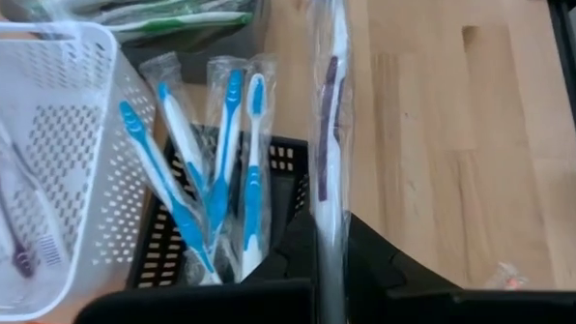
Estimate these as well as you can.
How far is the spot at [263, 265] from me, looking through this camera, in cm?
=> About 7 cm
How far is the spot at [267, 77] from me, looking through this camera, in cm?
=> About 22 cm
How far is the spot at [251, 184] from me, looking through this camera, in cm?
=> About 22 cm
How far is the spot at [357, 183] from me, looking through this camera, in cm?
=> About 27 cm
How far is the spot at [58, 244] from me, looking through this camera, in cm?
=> About 25 cm
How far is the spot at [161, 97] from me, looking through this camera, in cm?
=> About 22 cm
